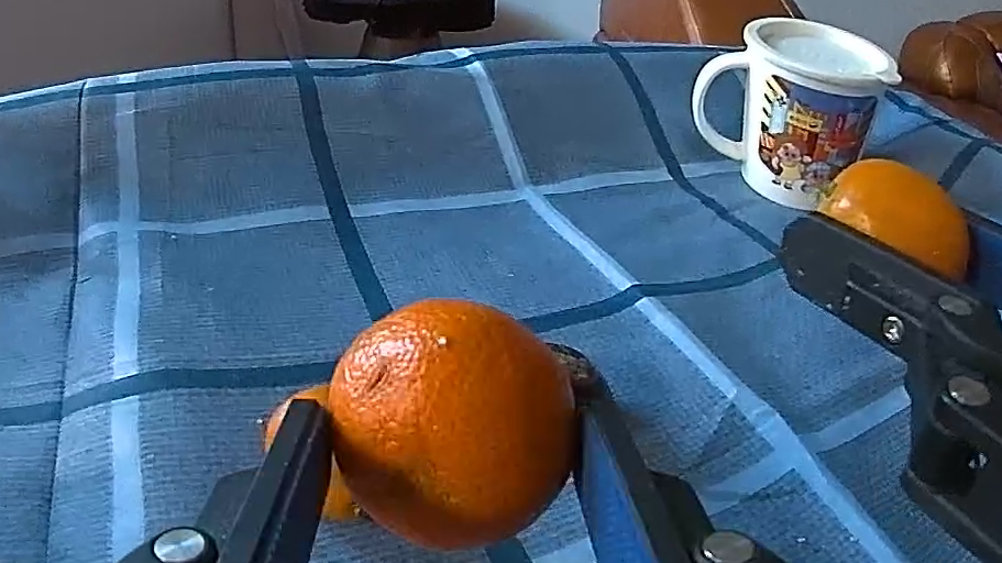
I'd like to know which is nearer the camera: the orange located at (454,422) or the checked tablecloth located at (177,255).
orange

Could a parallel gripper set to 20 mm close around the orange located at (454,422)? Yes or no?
no

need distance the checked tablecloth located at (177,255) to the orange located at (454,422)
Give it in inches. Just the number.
8.8

